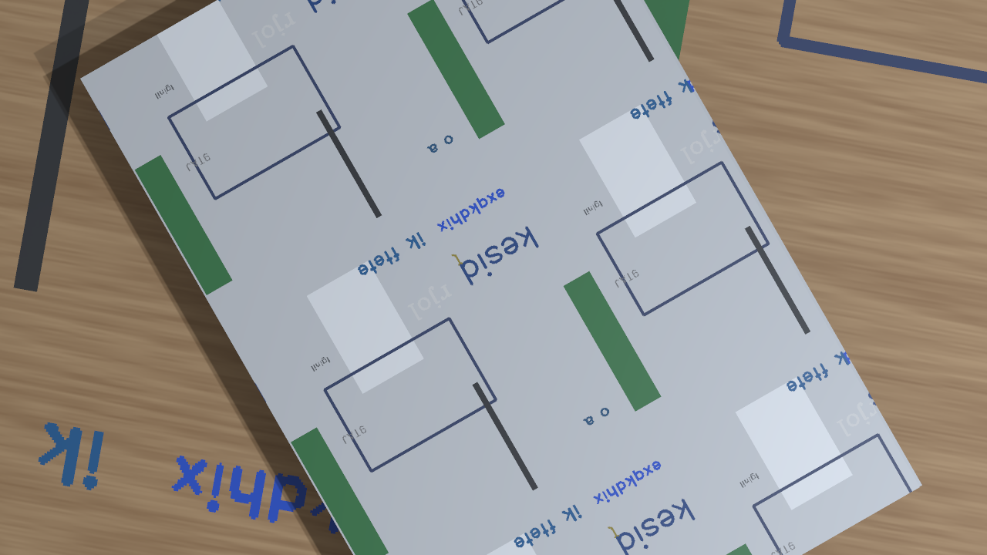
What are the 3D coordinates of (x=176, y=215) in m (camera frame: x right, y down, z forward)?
(-0.091, -0.018, 0.608)

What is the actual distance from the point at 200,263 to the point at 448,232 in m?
0.071

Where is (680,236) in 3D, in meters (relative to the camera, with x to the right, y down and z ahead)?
(0.053, -0.012, 0.608)

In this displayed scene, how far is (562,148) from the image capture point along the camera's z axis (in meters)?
0.608

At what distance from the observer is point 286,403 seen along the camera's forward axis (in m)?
0.608

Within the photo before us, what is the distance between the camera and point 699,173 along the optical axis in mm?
608

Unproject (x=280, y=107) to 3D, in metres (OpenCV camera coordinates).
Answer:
(-0.061, -0.049, 0.608)

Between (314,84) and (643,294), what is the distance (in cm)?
11.1

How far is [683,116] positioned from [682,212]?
0.090 ft

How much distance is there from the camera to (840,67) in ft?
2.076

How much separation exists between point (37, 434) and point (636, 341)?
0.180 meters

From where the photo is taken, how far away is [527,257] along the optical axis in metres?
0.608

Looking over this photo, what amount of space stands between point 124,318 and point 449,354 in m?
0.101

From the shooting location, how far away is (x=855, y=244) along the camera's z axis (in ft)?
2.076

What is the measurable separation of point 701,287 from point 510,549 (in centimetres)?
9.2

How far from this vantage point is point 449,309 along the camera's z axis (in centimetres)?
60.8

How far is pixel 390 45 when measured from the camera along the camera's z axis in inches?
23.95

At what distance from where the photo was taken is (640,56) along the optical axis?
1.996 ft
